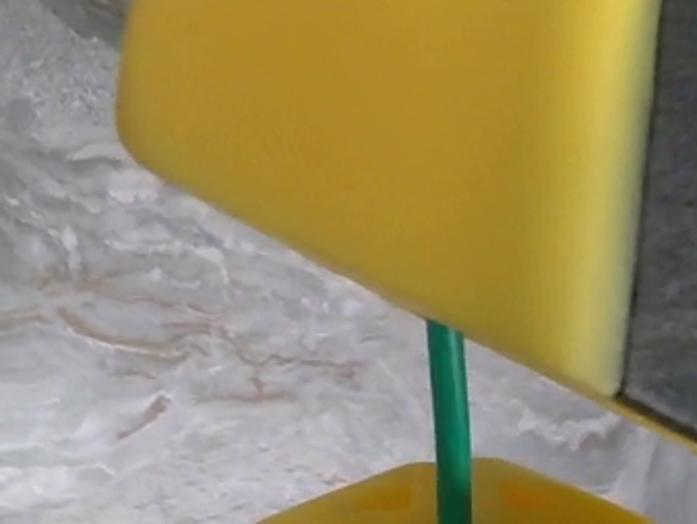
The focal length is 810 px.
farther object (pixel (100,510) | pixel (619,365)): pixel (100,510)
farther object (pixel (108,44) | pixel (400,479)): pixel (108,44)
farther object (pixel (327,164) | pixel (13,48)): pixel (13,48)
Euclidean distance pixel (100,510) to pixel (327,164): 273 mm
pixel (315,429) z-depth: 363 mm
